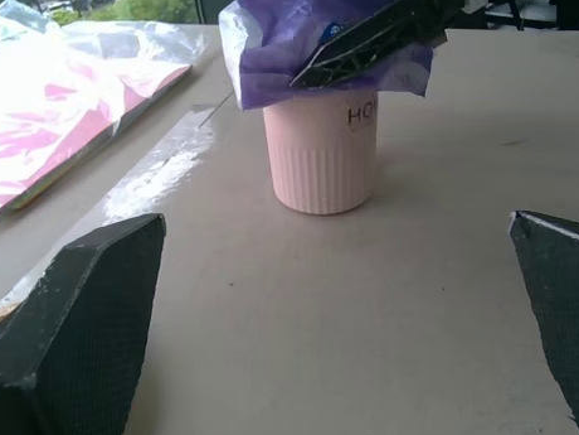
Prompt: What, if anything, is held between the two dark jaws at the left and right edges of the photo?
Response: Nothing, they're open and empty

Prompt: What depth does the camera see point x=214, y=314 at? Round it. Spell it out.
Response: twenty-eight centimetres

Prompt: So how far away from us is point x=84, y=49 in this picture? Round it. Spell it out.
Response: fifty-eight centimetres

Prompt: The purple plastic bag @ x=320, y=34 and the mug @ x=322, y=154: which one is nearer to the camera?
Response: the purple plastic bag

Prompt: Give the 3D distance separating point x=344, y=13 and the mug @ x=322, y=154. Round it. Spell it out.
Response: nine centimetres

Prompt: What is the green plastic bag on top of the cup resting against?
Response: The bag is purple, not green

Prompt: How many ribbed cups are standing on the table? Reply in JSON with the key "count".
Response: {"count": 1}

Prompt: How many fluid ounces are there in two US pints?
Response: Two US pints equal 32 US fluid ounces.

